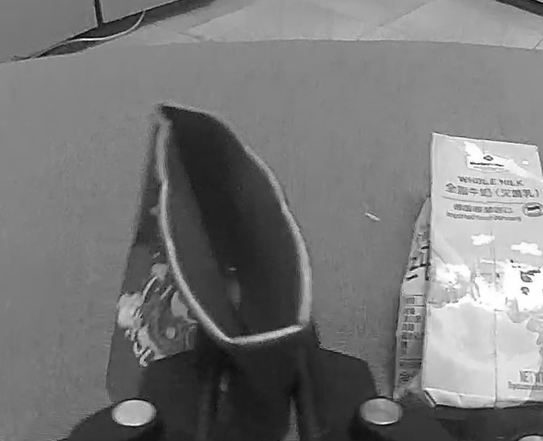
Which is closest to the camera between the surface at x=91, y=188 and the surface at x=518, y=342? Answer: The surface at x=518, y=342.
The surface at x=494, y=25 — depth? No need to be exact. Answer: 64 inches.
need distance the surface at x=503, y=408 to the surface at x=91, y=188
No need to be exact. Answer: 8 inches.
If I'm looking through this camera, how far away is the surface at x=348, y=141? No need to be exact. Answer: 10 inches.
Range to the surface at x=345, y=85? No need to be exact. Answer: 12 inches.
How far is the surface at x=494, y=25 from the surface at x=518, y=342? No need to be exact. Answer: 71 inches.
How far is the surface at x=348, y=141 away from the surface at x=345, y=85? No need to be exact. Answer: 2 inches.
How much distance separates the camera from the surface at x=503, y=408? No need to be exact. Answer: 5 inches.
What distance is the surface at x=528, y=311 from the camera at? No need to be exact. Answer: 5 inches.
